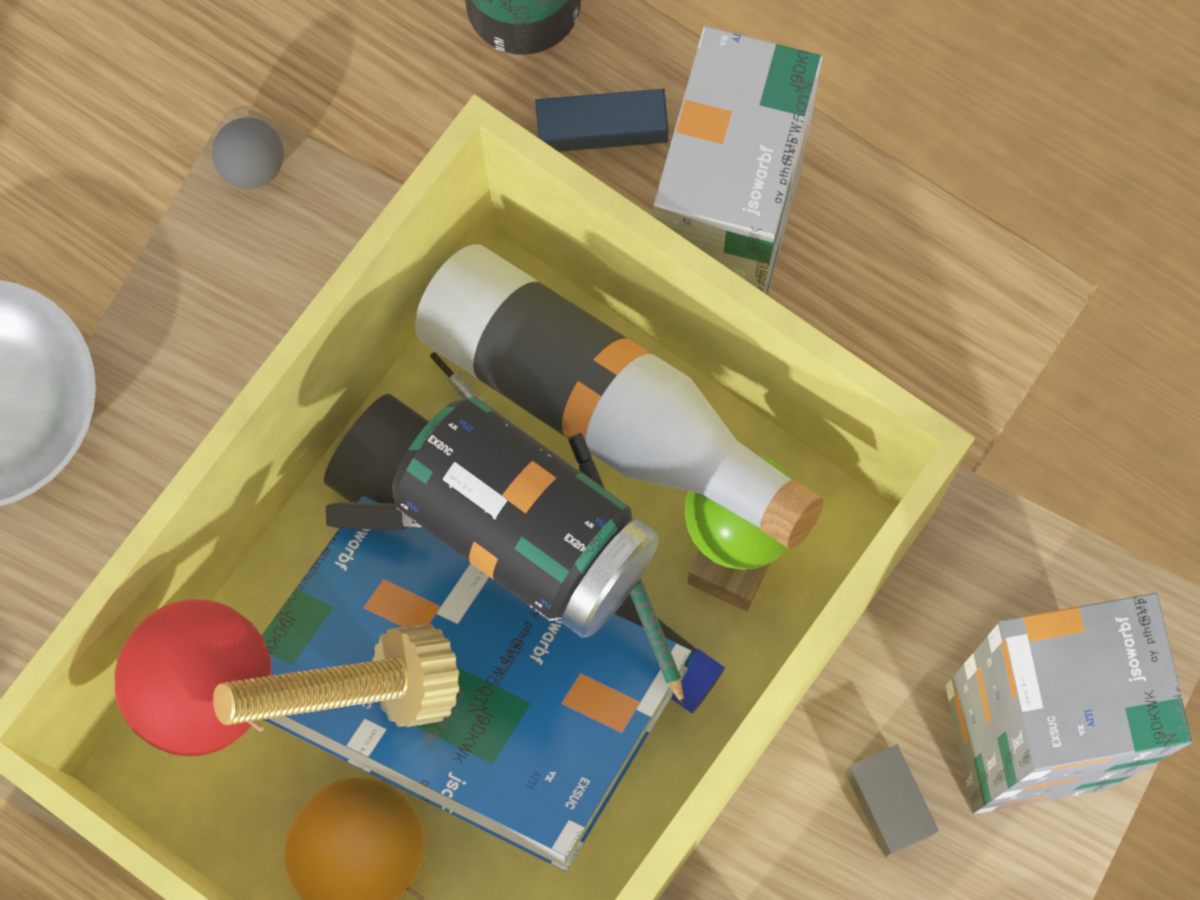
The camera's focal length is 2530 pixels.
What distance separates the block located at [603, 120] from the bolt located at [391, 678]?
37 cm

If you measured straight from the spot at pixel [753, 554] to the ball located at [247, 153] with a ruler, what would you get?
36 cm

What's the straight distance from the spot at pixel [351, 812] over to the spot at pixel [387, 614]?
10 cm

